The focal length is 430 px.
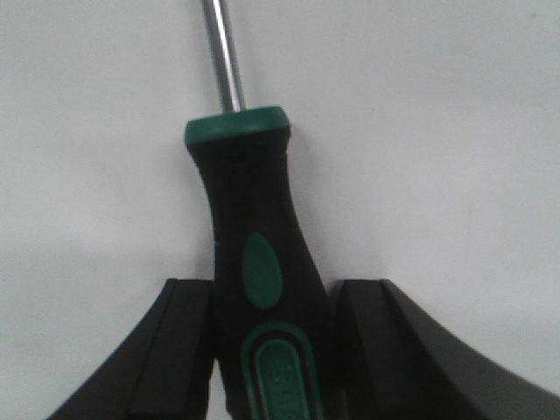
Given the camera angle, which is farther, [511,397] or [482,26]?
[482,26]

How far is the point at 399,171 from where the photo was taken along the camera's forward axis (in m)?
0.118

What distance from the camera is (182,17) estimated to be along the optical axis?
111 mm

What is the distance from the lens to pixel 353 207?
4.71 inches

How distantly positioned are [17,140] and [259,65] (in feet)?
0.224

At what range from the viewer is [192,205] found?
12.0 centimetres

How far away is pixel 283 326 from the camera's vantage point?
98 mm

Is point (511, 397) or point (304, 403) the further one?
point (304, 403)

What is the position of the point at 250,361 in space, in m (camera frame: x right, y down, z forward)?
(-0.007, 0.037, 0.098)

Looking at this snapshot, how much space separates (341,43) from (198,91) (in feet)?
0.129

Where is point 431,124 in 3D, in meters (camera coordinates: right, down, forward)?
(0.040, -0.019, 0.115)

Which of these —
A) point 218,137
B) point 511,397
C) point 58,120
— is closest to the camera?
point 511,397

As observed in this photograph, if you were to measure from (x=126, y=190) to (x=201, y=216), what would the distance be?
0.072 ft

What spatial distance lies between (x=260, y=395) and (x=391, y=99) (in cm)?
8.0

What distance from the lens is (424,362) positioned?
0.076m

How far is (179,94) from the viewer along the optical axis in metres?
0.115

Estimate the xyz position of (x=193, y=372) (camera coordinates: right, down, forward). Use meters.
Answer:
(-0.016, 0.032, 0.080)

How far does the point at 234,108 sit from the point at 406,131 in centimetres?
4.6

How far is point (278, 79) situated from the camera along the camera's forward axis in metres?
0.113

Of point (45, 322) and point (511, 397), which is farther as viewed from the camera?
point (45, 322)

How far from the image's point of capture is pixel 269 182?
99mm

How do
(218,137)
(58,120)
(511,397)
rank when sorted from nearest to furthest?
(511,397) < (218,137) < (58,120)

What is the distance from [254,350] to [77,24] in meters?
0.093
